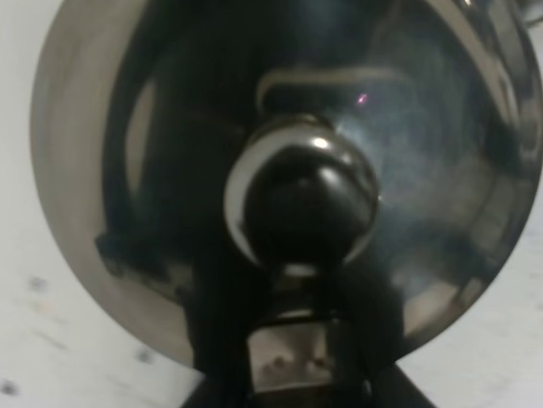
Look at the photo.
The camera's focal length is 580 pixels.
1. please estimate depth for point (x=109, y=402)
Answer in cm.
It's 30.8 cm away.
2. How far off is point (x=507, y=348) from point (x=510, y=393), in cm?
About 1.9 cm, straight-line.
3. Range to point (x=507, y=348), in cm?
It's 24.4 cm away.
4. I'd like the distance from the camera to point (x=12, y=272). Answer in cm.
I'd estimate 32.4 cm.
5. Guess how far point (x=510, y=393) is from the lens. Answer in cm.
24.5 cm, roughly.
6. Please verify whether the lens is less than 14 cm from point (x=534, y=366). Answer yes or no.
no
